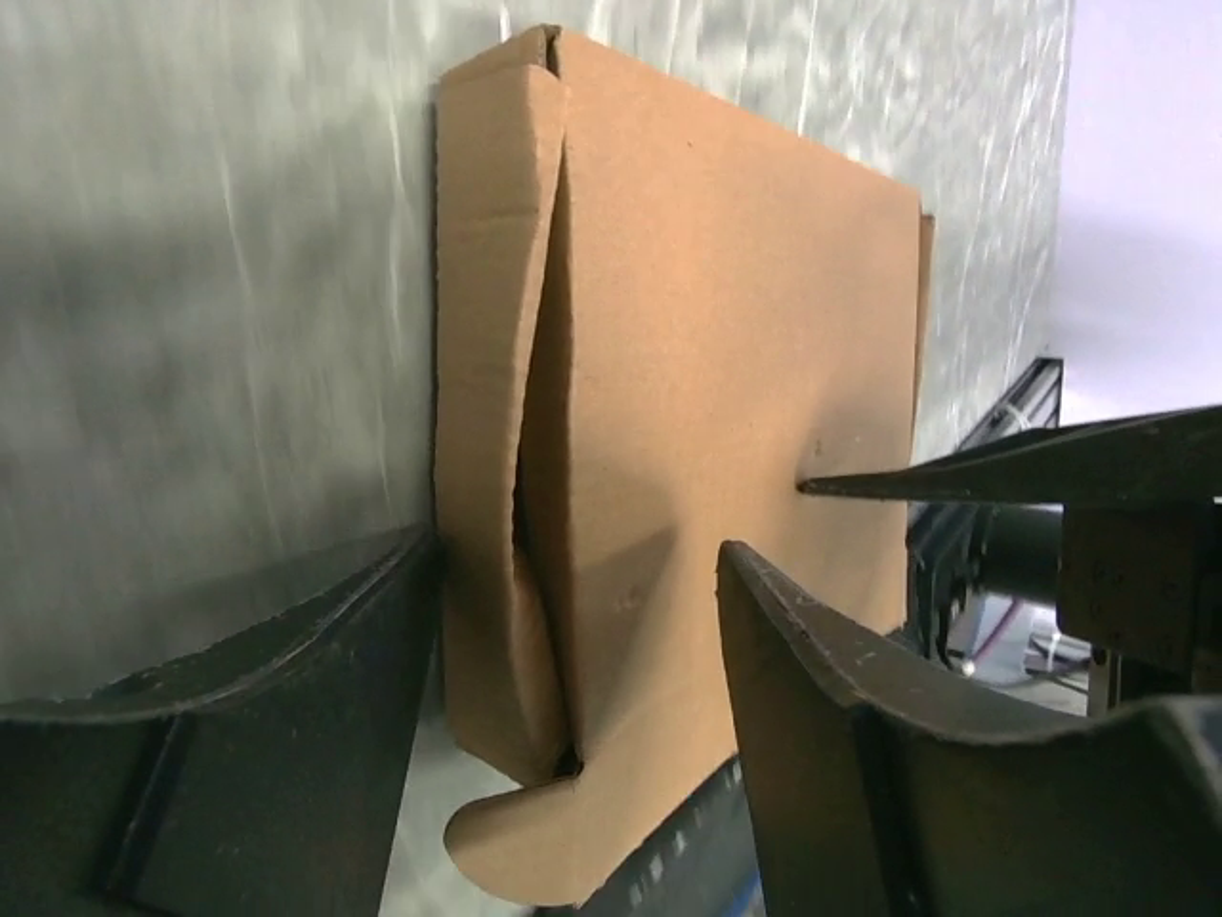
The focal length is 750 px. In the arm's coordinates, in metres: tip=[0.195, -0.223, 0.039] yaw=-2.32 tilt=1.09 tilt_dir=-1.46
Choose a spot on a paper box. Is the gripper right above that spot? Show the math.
Paper box: at (726, 325)
Going straight down, the gripper lands at: (578, 552)
Error right in the image ≈ 0.043 m
Error up in the image ≈ 0.046 m
Image right, in the arm's axes = (cos(yaw), sin(yaw)) = (cos(-2.32), sin(-2.32)) = (-0.681, -0.732)
Image up, in the arm's axes = (-sin(yaw), cos(yaw)) = (0.732, -0.681)
Move = error right × image right + error up × image up = 0.043 × (-0.681, -0.732) + 0.046 × (0.732, -0.681) = (0.004, -0.063) m
Goal = tip + move = (0.195, -0.223) + (0.004, -0.063) = (0.199, -0.286) m
Length of the move = √(0.004² + (-0.063)²) = 0.063 m
Lined up (within 0.02 m)? 0.063 ≥ 0.02, so no
